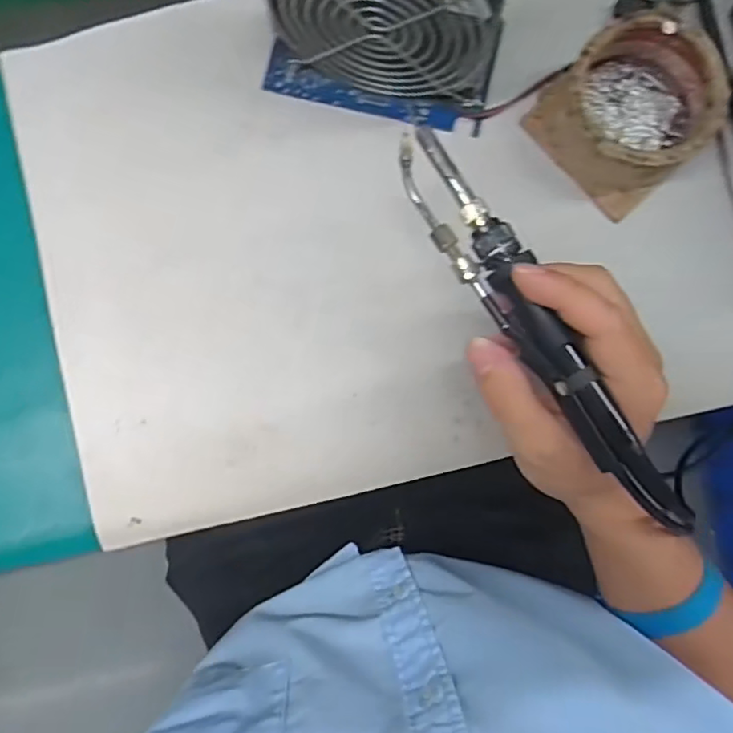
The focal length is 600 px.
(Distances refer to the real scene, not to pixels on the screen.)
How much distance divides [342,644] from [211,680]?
8.9 centimetres

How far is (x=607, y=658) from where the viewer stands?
12.79 inches

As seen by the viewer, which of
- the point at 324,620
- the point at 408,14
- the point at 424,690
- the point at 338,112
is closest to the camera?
the point at 408,14

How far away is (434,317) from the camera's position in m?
0.356

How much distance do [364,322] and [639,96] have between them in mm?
209

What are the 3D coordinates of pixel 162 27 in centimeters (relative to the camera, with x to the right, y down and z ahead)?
(-12.6, -20.9, 37.3)

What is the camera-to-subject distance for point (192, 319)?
363 millimetres

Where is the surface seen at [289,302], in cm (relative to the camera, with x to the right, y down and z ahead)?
(-4.7, -3.8, 36.4)

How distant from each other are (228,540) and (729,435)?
434mm

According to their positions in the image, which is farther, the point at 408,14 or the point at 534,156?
the point at 534,156

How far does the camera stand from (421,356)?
1.175ft

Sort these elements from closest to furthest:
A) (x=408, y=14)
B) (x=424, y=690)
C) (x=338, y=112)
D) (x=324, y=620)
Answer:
(x=408, y=14) < (x=424, y=690) < (x=338, y=112) < (x=324, y=620)

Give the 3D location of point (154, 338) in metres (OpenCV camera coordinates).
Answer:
(-0.127, -0.017, 0.360)

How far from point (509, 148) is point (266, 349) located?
0.628 feet

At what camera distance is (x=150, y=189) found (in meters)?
0.367

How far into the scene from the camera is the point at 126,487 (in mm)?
355

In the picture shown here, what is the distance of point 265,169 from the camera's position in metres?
0.370

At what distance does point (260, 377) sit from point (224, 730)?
0.194 metres

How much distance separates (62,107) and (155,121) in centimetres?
5.5

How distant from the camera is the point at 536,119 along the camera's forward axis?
365mm

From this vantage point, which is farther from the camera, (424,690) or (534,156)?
(534,156)

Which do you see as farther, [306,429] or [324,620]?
[324,620]

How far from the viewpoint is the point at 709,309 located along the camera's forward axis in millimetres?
369
